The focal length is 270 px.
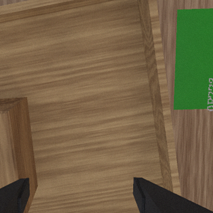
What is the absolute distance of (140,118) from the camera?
0.208 metres

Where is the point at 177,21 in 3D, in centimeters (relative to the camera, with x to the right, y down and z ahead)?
(5.2, -6.2, 19.8)

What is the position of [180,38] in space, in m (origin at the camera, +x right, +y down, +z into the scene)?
(0.055, -0.050, 0.201)

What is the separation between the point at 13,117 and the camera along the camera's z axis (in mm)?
158

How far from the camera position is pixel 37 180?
0.210m

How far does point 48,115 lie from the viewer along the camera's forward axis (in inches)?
7.96

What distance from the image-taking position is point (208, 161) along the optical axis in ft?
0.731

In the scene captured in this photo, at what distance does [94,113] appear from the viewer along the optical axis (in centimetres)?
20.5

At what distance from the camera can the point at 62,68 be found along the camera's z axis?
0.642 feet

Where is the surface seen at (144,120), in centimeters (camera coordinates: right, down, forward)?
(2.9, 1.1, 20.9)

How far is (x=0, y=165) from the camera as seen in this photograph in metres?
0.155

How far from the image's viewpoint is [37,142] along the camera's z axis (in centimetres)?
20.6
